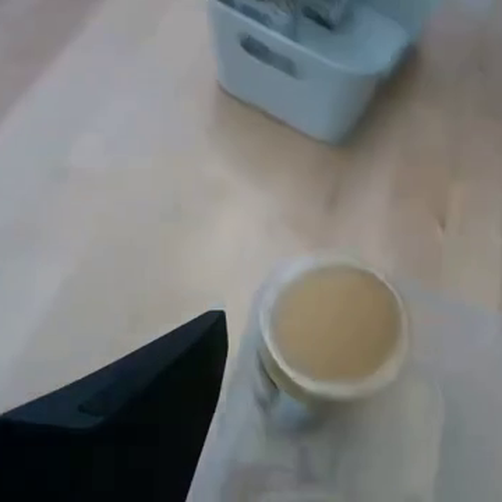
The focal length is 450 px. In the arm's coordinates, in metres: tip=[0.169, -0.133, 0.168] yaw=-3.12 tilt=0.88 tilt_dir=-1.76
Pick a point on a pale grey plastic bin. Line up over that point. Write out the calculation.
Pale grey plastic bin: pixel (307, 77)
Going straight down, the gripper lands at: (306, 390)
Gap right in the image: about 0.008 m
Gap up in the image: about 0.224 m
Image right, in the arm's axes = (cos(yaw), sin(yaw)) = (cos(-3.12), sin(-3.12)) = (-1.000, -0.022)
Image up, in the arm's axes = (-sin(yaw), cos(yaw)) = (0.022, -1.000)
Move = gap right * image right + gap up * image up = 0.008 * (-1.000, -0.022) + 0.224 * (0.022, -1.000) = (-0.003, -0.224) m
New position = tip + move = (0.169, -0.133) + (-0.003, -0.224) = (0.166, -0.357) m
Distance to move = sqrt((-0.003)^2 + (-0.224)^2) = 0.224 m
Lined up before the move (within 0.02 m)? 0.224 >= 0.02, so no
